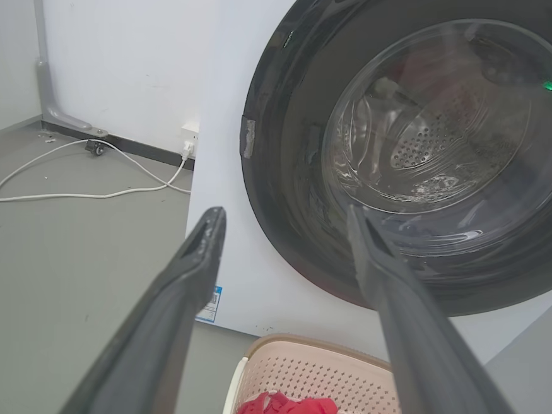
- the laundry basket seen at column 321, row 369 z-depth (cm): 54.4
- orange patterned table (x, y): Not visible.
